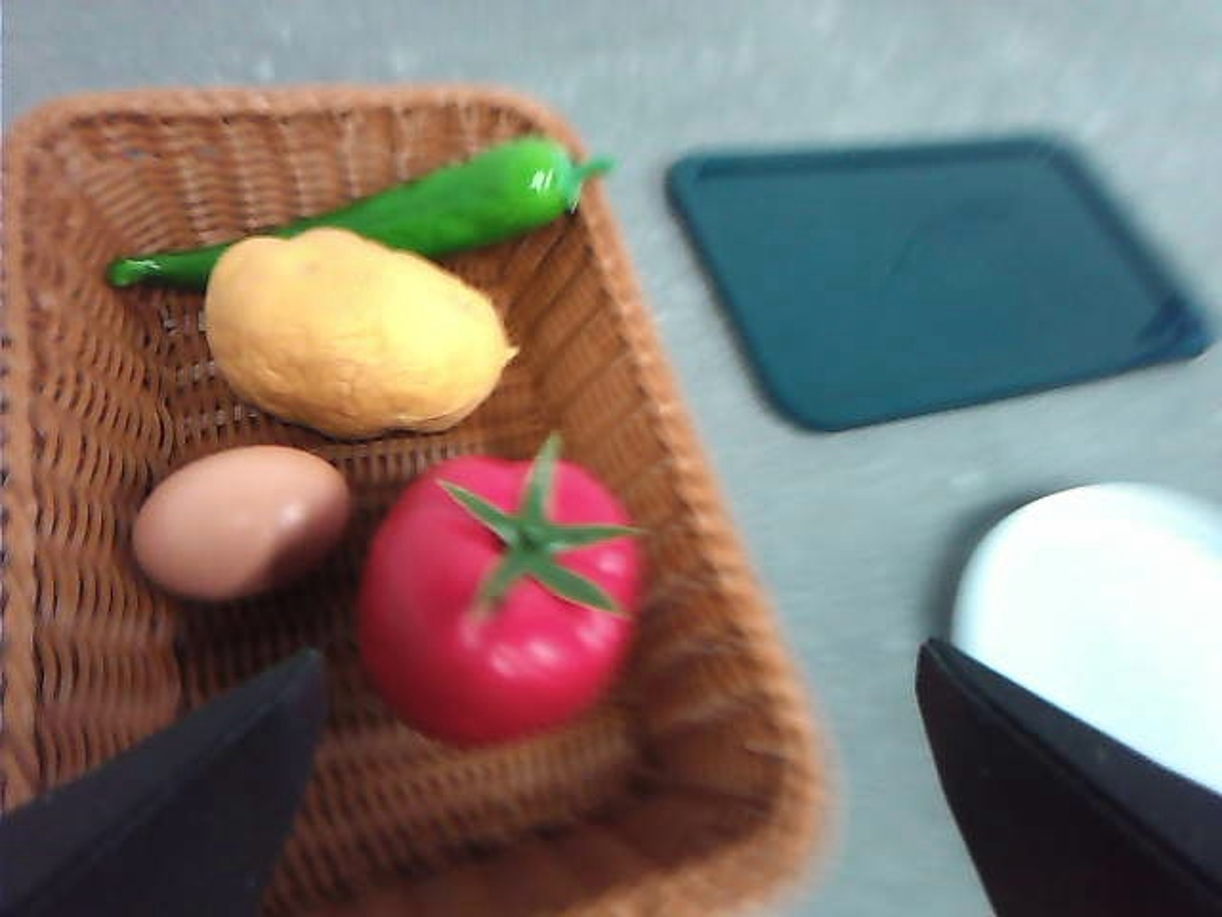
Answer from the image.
Prompt: In the camera view, does sliding the egg near (241, 522) away from the red tomato near (501, 616) mean moving it right or left? Return JSON.
Response: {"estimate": "left"}

Prompt: For someone standing behind the camera and looking the same way, is the orange fruit near (354, 335) to their left or right? Return JSON.
Response: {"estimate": "left"}

Prompt: In a mirror-image copy of the picture, is the egg near (241, 522) farther right than the red tomato near (501, 616)? Return JSON.
Response: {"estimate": "yes"}

Prompt: Suppose the image is a map with north at the top. Is the egg near (241, 522) north of the orange fruit near (354, 335)? Return JSON.
Response: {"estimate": "no"}

Prompt: Is there more horizontal room between the orange fruit near (354, 335) and the left edge of the photo than between it and the right edge? Return JSON.
Response: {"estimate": "no"}

